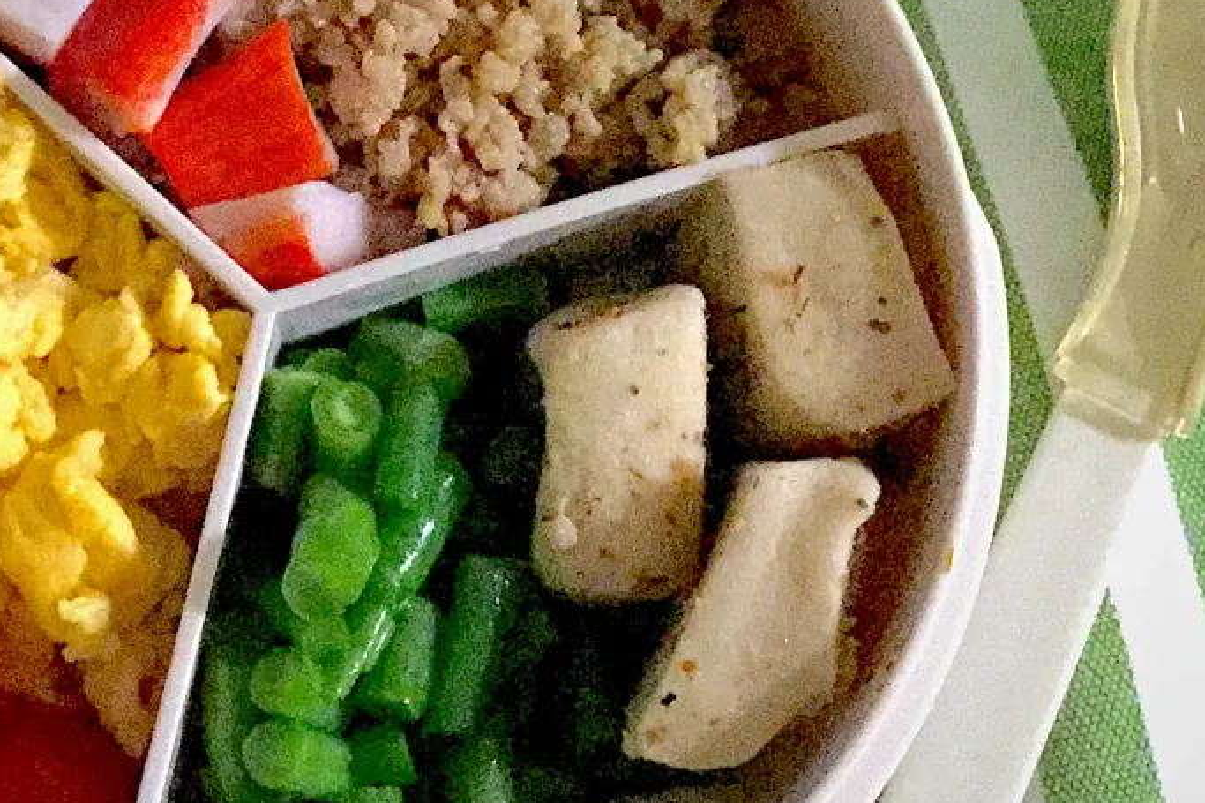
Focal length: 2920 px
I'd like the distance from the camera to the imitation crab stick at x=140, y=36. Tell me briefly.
Estimated at 26.1 centimetres.
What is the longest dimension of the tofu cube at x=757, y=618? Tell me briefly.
Probably 3.0 centimetres.
